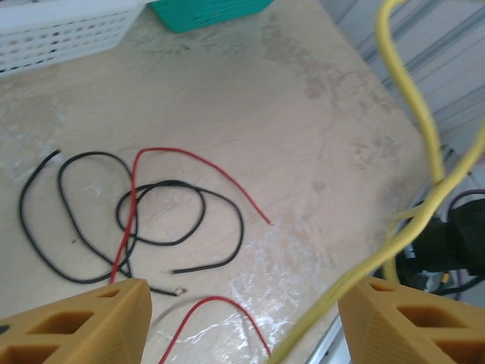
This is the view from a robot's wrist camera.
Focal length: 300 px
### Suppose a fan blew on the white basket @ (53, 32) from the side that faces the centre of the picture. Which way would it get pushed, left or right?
Left.

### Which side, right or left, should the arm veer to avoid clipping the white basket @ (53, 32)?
Right.

